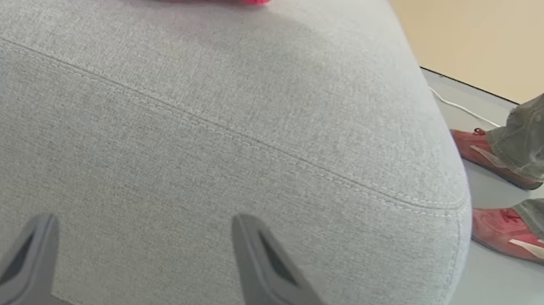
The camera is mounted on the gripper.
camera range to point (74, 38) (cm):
30.9
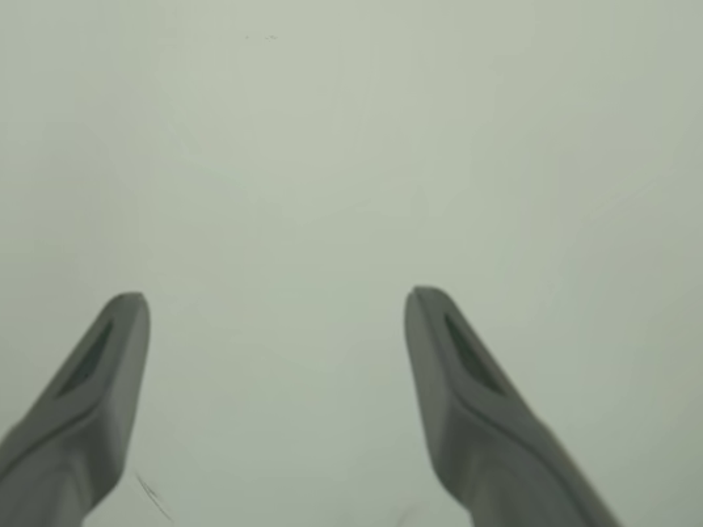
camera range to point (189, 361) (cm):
58.5
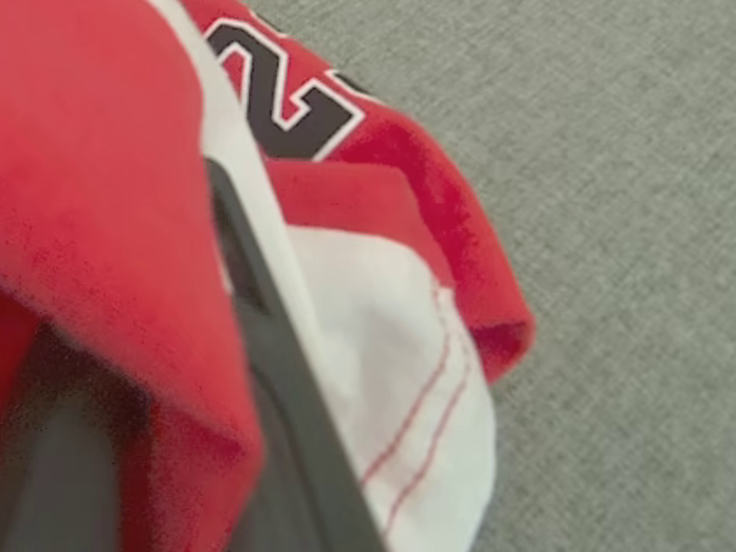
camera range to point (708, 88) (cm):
21.4
